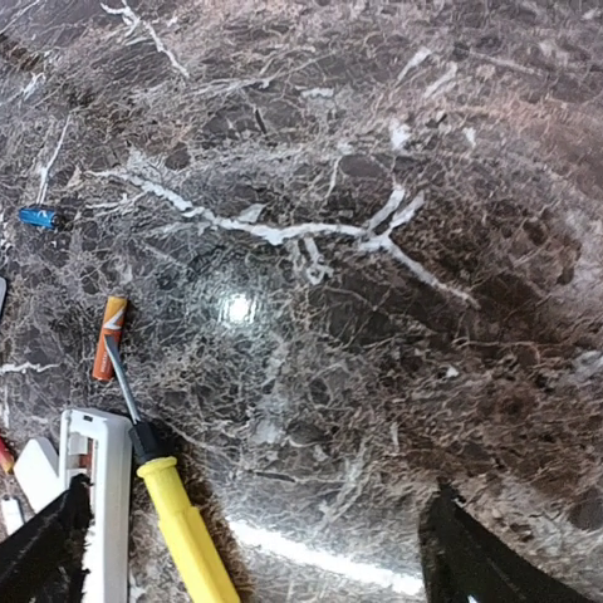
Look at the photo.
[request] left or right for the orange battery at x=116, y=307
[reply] left
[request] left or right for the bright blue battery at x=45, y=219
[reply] left
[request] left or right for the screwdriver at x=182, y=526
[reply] left
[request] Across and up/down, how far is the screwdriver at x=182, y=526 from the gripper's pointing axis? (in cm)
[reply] 3.1 left and 7.1 down
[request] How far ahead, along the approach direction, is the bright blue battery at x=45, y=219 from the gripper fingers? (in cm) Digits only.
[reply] 18.5
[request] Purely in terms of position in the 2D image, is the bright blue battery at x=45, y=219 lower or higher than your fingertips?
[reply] higher
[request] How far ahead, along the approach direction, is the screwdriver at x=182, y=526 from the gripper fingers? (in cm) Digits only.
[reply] 4.6
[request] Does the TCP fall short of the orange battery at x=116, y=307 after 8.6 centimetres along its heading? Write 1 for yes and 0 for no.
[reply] 1
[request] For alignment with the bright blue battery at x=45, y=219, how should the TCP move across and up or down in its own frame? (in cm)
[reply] 13.3 left and 2.7 up
